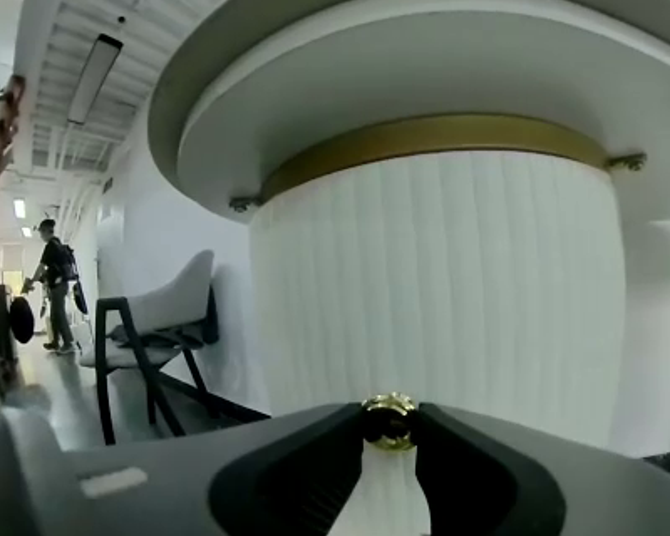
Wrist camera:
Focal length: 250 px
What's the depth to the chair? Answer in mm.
It's about 812 mm away.

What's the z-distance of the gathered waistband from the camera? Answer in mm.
I can't spot any gathered waistband.

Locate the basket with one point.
I can't see the basket here.

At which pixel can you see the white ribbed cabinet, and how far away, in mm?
(438, 293), 99 mm

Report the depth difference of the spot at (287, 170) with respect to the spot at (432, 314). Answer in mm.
It's 40 mm deeper.

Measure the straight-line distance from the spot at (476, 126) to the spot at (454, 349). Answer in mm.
The distance is about 101 mm.

